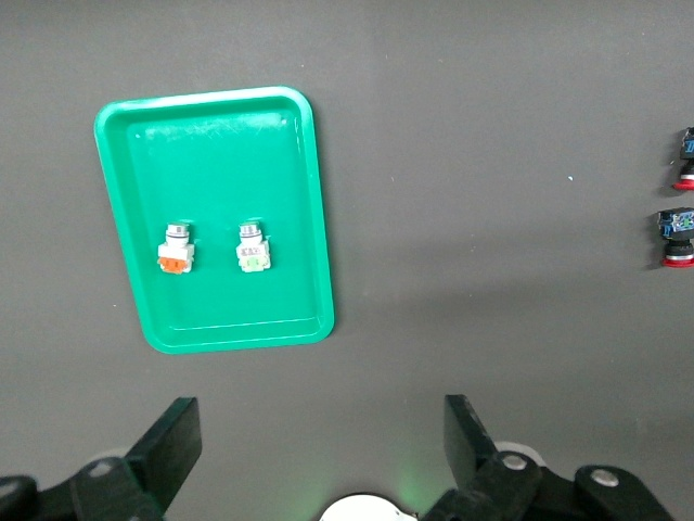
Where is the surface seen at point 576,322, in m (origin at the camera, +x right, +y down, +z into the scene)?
(0.326, 0.083, 0.603)

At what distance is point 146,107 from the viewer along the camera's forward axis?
0.500 metres

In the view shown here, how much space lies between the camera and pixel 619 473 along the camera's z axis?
0.097m

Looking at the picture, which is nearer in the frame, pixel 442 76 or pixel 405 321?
pixel 442 76

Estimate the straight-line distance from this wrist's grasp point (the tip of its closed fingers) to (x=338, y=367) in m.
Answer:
0.464

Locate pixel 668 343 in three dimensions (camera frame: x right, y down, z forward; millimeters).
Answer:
(467, 115, 612)

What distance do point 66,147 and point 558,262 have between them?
0.668 m

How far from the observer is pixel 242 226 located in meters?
0.541

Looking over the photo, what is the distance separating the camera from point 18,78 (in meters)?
0.510

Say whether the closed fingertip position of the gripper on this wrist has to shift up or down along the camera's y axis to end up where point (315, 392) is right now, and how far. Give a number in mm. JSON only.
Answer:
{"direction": "down", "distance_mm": 129}

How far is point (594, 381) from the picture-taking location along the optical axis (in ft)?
2.064

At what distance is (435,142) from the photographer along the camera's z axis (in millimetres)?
533

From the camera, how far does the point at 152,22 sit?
49.3cm

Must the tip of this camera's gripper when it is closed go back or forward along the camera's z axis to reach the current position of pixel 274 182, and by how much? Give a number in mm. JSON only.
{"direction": "forward", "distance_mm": 382}

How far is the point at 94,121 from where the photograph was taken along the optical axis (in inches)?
20.57

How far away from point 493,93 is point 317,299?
0.346 meters

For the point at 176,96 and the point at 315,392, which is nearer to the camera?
the point at 176,96

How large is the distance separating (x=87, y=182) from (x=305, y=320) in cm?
34.0

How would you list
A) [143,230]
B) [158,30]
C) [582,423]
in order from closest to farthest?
1. [158,30]
2. [143,230]
3. [582,423]

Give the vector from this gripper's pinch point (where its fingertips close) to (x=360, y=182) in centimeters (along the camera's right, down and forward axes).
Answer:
(2.4, -16.9, 38.2)

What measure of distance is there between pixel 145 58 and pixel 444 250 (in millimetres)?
445

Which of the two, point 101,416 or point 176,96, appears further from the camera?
point 101,416

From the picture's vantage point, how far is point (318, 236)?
53.7cm

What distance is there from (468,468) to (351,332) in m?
0.489

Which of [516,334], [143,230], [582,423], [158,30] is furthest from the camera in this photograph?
[582,423]

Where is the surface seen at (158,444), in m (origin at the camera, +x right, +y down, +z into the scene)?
(-0.054, 0.051, 0.119)

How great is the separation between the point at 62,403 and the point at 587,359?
794 mm
